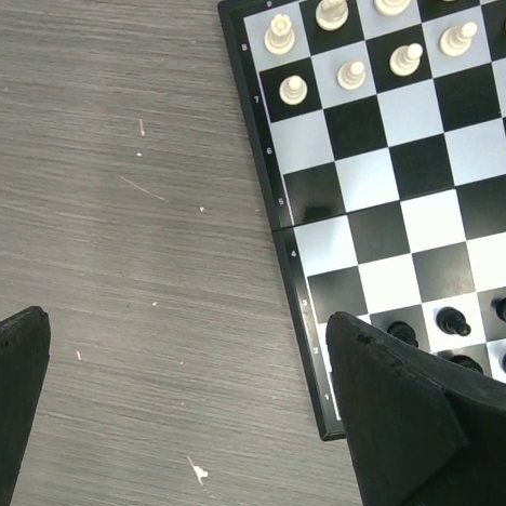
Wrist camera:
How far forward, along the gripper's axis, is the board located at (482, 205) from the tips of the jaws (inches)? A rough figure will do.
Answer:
5
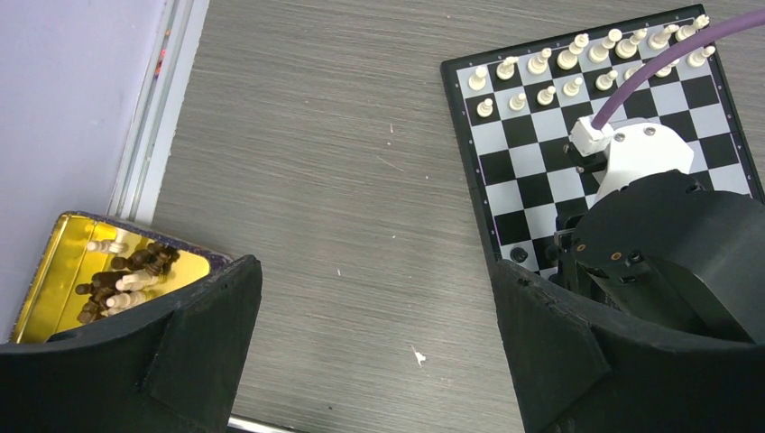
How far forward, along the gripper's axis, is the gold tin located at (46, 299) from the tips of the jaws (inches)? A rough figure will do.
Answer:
4
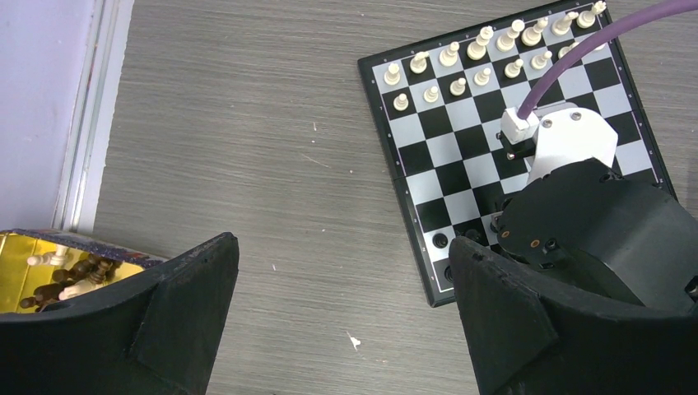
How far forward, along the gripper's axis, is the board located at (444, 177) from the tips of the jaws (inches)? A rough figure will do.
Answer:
7
